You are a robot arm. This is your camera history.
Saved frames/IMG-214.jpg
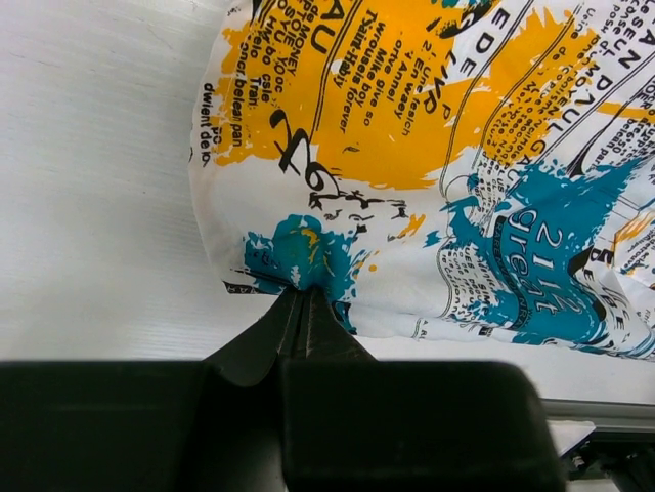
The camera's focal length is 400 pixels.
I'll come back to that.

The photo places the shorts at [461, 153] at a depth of 7 in.
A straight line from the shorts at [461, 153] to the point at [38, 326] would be 9 in long.
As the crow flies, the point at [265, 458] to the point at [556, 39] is 7 in.
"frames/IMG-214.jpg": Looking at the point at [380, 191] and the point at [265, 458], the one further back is the point at [380, 191].
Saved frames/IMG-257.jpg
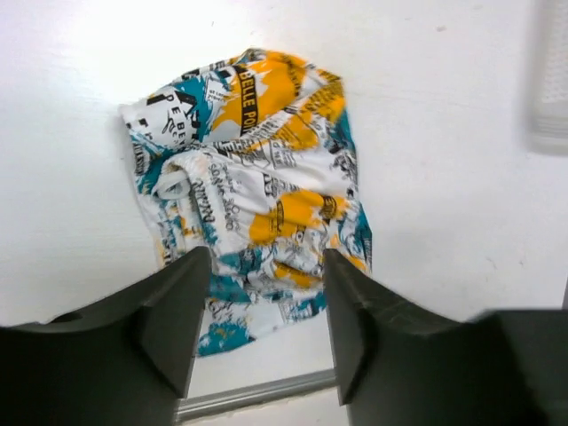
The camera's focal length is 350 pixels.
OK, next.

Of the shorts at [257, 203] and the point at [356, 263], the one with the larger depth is the point at [356, 263].
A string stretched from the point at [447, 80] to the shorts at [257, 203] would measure 13 in.
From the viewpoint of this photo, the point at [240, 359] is 17 in away.
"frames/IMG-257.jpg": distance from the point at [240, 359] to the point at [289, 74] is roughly 13 in
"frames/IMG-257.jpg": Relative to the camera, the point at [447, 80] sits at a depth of 19 in.
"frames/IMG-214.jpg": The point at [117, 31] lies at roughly 6 in from the camera.
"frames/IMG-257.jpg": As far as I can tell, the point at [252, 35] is 14 in from the camera.
